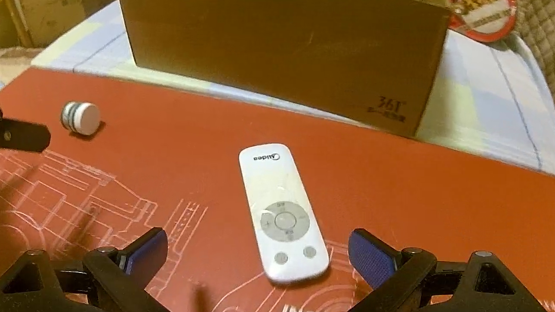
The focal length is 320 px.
1. Which one is more in the foreground, the cardboard box at <338, 29> or the white remote?
white remote
2. Would the white remote go between two walls 30 millimetres apart? (yes/no)
no
